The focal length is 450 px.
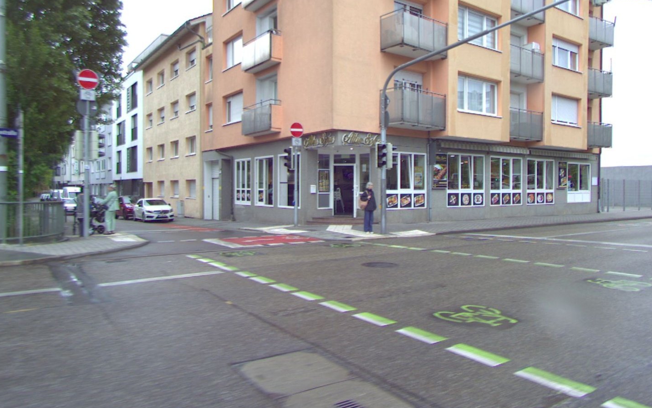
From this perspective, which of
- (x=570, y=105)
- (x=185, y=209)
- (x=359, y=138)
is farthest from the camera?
(x=185, y=209)

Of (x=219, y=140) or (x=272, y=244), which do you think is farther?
(x=219, y=140)

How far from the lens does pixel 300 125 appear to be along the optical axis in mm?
18075

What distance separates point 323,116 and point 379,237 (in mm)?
5149

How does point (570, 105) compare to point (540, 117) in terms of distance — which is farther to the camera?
point (570, 105)

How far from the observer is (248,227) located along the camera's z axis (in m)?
17.6

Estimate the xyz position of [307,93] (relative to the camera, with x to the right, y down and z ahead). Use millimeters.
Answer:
(-745, -4204, 17634)

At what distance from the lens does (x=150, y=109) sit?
1405 inches

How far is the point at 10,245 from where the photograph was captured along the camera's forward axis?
9.80 meters

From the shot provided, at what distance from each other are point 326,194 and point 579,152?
17825 millimetres

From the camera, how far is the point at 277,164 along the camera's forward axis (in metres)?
20.5

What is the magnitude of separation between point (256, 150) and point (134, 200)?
11.6 metres

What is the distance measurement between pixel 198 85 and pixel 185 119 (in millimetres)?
2805

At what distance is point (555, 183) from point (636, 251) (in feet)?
56.3

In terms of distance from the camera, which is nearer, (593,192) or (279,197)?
(279,197)

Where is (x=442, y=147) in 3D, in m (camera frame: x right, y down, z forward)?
(5.28, -2.49, 20.65)

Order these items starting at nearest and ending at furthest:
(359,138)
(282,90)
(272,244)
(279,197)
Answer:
1. (272,244)
2. (359,138)
3. (282,90)
4. (279,197)

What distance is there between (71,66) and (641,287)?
14772 mm

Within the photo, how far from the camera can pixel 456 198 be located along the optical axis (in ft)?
70.5

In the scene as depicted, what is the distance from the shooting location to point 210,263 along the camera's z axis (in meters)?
8.67

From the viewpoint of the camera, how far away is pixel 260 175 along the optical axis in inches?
887

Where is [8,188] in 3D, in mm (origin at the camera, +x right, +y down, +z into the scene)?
(-9608, -440, 12988)

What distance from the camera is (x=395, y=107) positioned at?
17.4 metres
